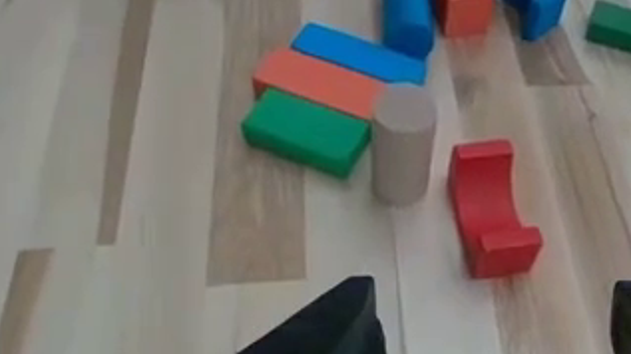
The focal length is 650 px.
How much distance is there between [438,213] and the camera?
1.070 ft

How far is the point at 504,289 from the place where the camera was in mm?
299

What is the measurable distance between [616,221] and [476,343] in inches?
4.04

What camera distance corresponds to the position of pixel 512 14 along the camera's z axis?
1.334 feet

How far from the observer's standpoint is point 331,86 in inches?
14.21

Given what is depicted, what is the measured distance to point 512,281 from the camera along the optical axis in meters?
0.301

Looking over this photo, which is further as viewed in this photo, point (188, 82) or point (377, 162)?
point (188, 82)

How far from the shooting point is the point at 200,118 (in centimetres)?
37.3

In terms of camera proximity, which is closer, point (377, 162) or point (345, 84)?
point (377, 162)

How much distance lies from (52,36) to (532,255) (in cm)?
30.7

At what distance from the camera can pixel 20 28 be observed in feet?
1.382

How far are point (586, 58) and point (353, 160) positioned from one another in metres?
0.167

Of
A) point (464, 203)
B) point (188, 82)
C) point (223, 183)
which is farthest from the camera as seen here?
point (188, 82)

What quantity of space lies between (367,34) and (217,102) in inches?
3.95

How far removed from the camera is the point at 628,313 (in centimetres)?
8.9

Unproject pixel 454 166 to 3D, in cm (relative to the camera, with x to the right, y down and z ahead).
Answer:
(6.9, -0.6, 31.3)

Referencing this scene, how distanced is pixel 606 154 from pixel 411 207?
4.59 inches

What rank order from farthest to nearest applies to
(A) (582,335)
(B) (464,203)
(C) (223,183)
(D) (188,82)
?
(D) (188,82), (C) (223,183), (B) (464,203), (A) (582,335)

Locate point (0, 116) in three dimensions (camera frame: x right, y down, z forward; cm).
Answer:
(-16.5, -3.2, 38.2)

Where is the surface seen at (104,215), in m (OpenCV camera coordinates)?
(-0.101, 0.019, 0.340)

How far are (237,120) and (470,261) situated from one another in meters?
0.152

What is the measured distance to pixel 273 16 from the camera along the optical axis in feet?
1.365

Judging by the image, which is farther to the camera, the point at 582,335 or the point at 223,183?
the point at 223,183
